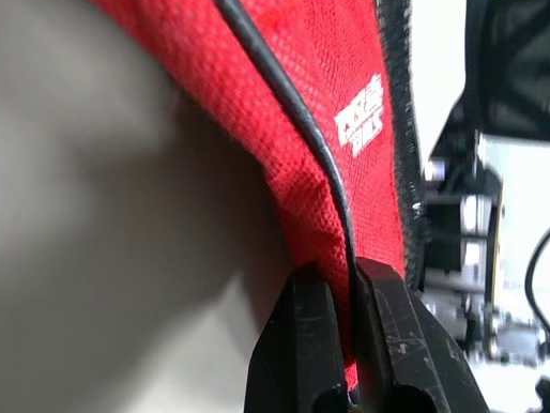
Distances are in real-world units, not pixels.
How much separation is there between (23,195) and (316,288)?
54mm

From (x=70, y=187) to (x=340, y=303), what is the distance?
5.6cm

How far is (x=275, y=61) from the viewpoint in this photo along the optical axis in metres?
0.062

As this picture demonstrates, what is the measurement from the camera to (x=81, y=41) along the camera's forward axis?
0.078 metres

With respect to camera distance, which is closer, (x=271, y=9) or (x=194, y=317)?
(x=271, y=9)

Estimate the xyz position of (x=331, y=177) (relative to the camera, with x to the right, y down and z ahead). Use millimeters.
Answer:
(10, -5, 74)

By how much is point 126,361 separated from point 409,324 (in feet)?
0.210

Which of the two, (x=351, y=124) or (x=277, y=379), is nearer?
(x=277, y=379)

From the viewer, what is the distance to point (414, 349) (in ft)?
0.206

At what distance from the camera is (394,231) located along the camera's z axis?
0.509 feet

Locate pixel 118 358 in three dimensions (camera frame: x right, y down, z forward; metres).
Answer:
(-0.035, 0.034, 0.093)

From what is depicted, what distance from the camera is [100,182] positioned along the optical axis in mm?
85

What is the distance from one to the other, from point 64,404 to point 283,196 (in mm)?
62

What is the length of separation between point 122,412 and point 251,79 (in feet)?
0.264

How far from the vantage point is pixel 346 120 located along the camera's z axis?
11.6cm

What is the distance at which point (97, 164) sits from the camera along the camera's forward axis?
84 mm

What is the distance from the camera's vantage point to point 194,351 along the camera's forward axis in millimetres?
113

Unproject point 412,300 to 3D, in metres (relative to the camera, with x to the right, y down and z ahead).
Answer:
(0.025, 0.017, 0.074)

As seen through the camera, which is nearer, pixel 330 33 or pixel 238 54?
pixel 238 54

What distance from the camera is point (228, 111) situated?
0.064 metres

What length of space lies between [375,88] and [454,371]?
91 millimetres
